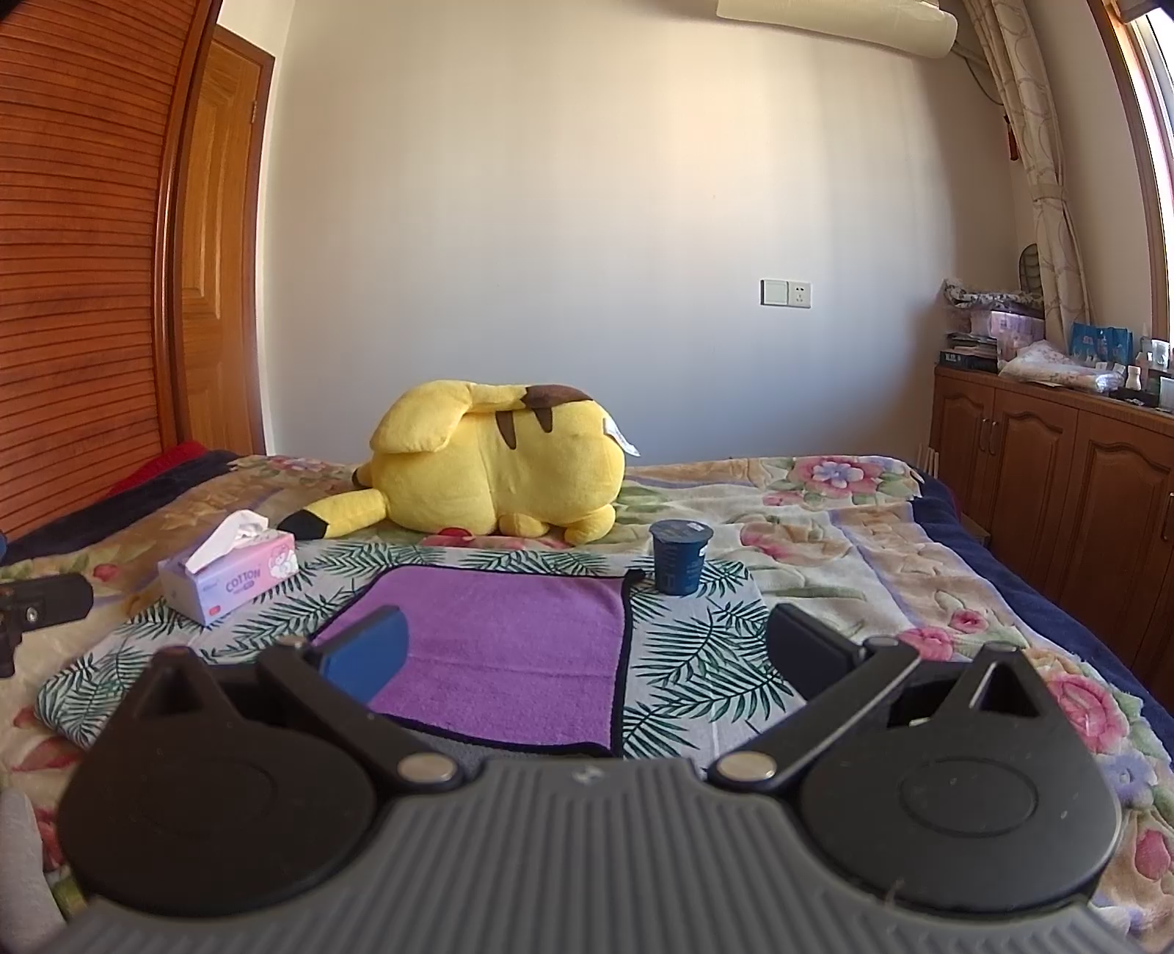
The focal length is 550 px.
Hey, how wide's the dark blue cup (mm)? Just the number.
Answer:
53
